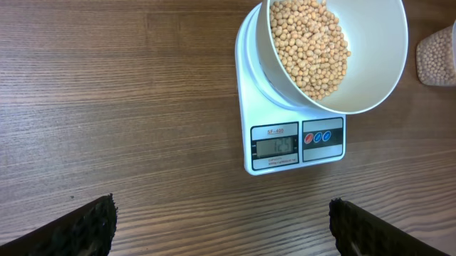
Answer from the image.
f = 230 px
- Based on this wrist cam shot, is the white bowl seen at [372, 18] left of where the TCP is now?
- no
- Based on this wrist cam shot, is the white kitchen scale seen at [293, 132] left of where the TCP is now?
- no
- How much up-down offset separates the white bowl from the TCP's approach line in the tool frame? (Unit: cm) Answer in a sentence.
- Seen from the wrist camera, the white bowl sits off the gripper axis vertically, at 7.0 centimeters up.
- Robot, how far forward along the gripper's pointing direction is the white bowl from your fingertips? (Unit: cm) Answer in a sentence.
- The forward distance from the fingertips along the gripper's pointing direction to the white bowl is 22.2 centimeters.
